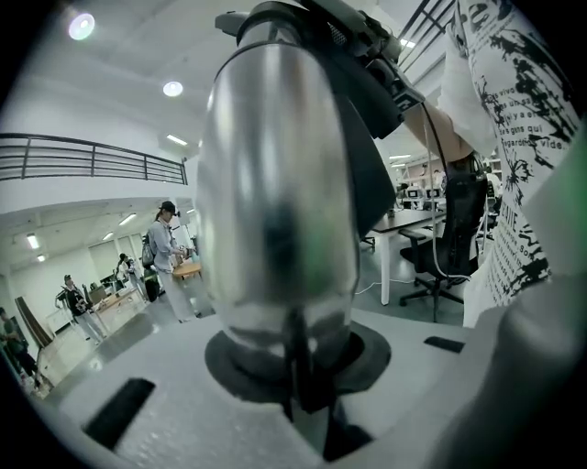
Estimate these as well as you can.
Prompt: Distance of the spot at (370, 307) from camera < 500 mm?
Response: Nope.

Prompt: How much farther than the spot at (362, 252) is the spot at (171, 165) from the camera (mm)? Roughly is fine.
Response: 1087 mm.

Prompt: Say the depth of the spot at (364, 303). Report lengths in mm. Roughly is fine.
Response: 1197 mm.

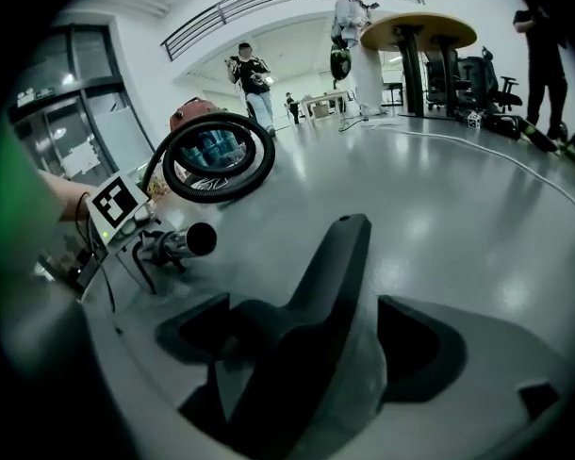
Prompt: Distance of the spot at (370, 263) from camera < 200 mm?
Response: Yep.

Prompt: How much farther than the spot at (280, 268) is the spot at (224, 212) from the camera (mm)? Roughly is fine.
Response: 197 mm.

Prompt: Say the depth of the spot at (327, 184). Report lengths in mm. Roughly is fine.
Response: 296 mm.

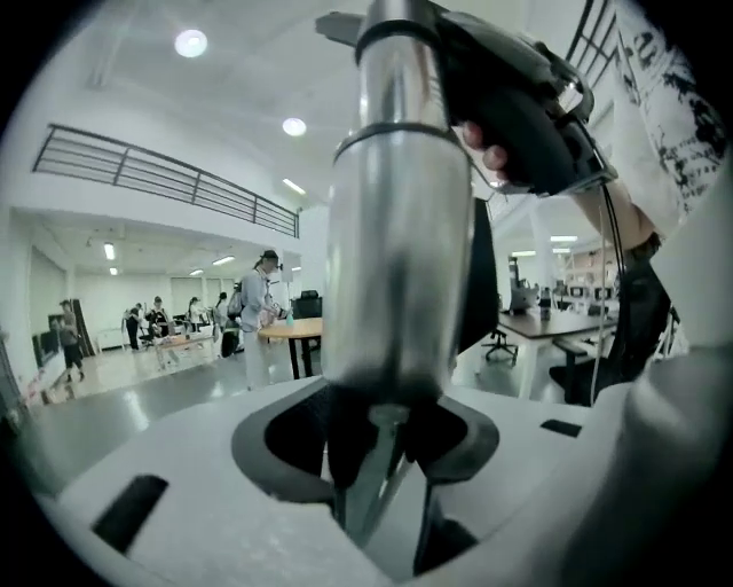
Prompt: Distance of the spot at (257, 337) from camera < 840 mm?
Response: Nope.

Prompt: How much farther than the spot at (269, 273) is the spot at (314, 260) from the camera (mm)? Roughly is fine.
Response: 3039 mm.

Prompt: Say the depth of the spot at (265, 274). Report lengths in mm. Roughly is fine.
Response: 1695 mm.

